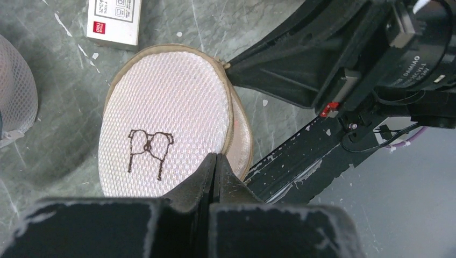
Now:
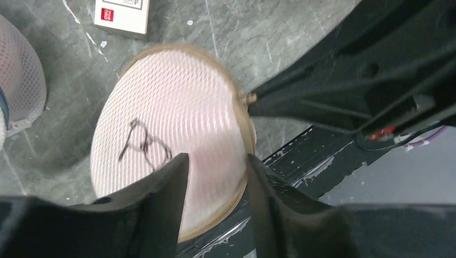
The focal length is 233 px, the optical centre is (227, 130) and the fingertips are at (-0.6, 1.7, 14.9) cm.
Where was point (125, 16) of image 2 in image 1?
[117, 29]
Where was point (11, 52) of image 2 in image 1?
[4, 65]
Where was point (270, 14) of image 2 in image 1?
[255, 25]
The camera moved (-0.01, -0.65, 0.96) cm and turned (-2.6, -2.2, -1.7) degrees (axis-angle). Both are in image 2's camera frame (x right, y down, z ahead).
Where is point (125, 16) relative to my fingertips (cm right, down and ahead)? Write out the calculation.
Match in image 1: (117, 29)
Lens distortion: small
With the camera's turn undone = (117, 29) rotated by (2.6, 2.2, 1.7) degrees = (129, 15)
Disparity in x = 129 - 125 = 4 px, too small to triangulate
Depth by eye ~ 25.9 cm
Right of the camera ~ -11.5 cm
Down from the camera ~ -12.8 cm
From the fingertips = (right, down, depth) - fingertips = (-11.5, -12.8, 25.9) - (-0.6, 1.7, 14.9) = (-10.9, -14.5, 11.0) cm
Between the fingers? no
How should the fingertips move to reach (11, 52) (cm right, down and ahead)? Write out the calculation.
Match in image 1: (4, 65)
Lens distortion: small
With the camera's turn undone = (4, 65) rotated by (2.6, 2.2, 1.7) degrees = (20, 50)
Disparity in x = 20 - 11 = 9 px, too small to triangulate
Depth by eye ~ 21.5 cm
Right of the camera ~ -20.2 cm
Down from the camera ~ -7.3 cm
From the fingertips = (right, down, depth) - fingertips = (-20.2, -7.3, 21.5) - (-0.6, 1.7, 14.9) = (-19.6, -9.0, 6.6) cm
Between the fingers? no
